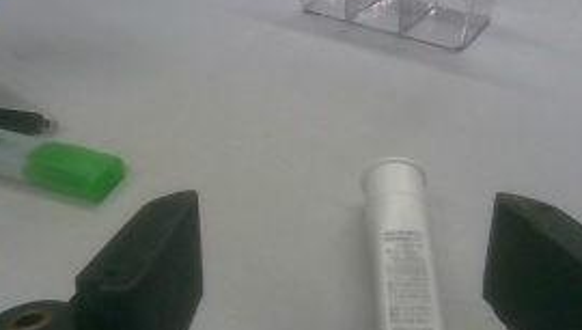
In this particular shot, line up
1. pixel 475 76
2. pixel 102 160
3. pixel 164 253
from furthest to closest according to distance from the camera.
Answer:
pixel 475 76 → pixel 102 160 → pixel 164 253

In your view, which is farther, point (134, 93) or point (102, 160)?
point (134, 93)

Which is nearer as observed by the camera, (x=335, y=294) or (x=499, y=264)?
(x=499, y=264)

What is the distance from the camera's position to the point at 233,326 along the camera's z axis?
0.164 metres

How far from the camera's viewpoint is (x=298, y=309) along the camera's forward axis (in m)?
0.168

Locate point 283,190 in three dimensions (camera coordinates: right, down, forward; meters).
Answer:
(-0.003, 0.012, 0.215)

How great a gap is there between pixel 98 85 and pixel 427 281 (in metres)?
0.237

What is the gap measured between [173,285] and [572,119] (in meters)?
0.237

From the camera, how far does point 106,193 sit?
21.8 cm

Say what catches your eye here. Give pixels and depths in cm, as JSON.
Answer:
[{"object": "white tube", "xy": [406, 277], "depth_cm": 14.9}]

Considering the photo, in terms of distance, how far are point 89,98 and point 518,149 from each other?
0.241 m

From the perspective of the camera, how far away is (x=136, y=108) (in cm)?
27.3

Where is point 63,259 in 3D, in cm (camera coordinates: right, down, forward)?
(-9.4, 3.9, 19.3)

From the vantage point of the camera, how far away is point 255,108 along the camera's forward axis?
266 mm

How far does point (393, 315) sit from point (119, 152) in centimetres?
16.8

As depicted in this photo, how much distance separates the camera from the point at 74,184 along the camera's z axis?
0.212 metres

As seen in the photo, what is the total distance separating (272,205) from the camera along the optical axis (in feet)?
0.683

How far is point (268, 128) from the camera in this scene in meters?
0.252
